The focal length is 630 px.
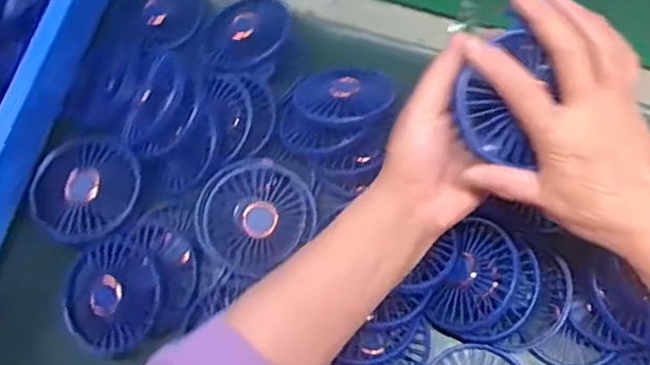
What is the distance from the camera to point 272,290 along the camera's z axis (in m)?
0.419

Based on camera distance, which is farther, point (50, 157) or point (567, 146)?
point (50, 157)

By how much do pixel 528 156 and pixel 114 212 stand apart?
343mm

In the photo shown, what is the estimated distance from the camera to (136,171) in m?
0.549

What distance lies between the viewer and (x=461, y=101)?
383 millimetres

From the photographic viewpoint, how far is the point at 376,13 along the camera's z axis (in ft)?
2.038

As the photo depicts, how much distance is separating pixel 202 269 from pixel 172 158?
9.7 centimetres

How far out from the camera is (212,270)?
0.532 metres

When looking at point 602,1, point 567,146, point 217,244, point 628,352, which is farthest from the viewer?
point 602,1

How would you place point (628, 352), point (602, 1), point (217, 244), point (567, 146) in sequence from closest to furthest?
point (567, 146) < point (628, 352) < point (217, 244) < point (602, 1)

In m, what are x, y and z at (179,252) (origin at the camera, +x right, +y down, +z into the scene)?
(-0.117, 0.056, 0.541)

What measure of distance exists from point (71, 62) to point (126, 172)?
0.118 meters

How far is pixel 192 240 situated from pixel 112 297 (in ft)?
0.240

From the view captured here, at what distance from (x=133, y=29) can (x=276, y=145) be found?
183mm

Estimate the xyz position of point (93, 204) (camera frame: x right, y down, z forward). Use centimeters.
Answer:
(-18.7, 1.7, 54.7)

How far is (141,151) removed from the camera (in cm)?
55.1

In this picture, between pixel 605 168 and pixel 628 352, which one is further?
pixel 628 352

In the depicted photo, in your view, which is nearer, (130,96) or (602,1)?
(130,96)

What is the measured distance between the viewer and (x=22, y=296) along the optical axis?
562mm

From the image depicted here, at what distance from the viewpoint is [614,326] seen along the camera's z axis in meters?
0.467

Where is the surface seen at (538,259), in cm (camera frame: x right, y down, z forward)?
(16.4, 5.9, 47.5)

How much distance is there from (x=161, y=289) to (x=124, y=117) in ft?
0.490

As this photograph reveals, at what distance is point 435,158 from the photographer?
0.393 metres
